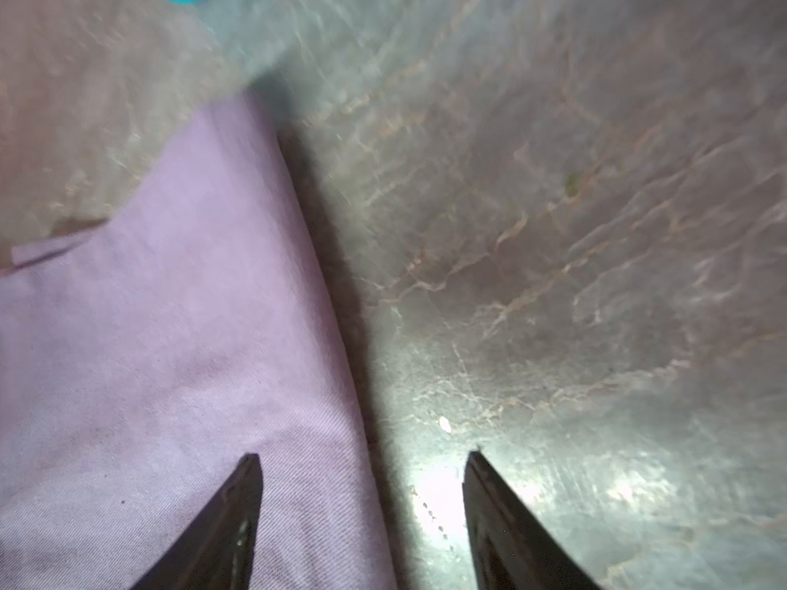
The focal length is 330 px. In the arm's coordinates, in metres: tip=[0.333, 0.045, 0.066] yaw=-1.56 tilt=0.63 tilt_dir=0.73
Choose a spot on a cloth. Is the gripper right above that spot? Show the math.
Cloth: at (145, 357)
Where the gripper would land: (415, 413)
Error right in the picture ≈ -0.146 m
Error up in the picture ≈ 0.014 m
Picture right, in the arm's axes = (cos(yaw), sin(yaw)) = (cos(-1.56), sin(-1.56)) = (0.011, -1.000)
Picture up, in the arm's axes = (-sin(yaw), cos(yaw)) = (1.000, 0.011)
Move = error right × picture right + error up × picture up = -0.146 × (0.011, -1.000) + 0.014 × (1.000, 0.011) = (0.012, 0.146) m
Goal = tip + move = (0.333, 0.045) + (0.012, 0.146) = (0.345, 0.191) m
Length of the move = √(0.012² + 0.146²) = 0.146 m
Lined up (within 0.02 m)? 0.146 ≥ 0.02, so no
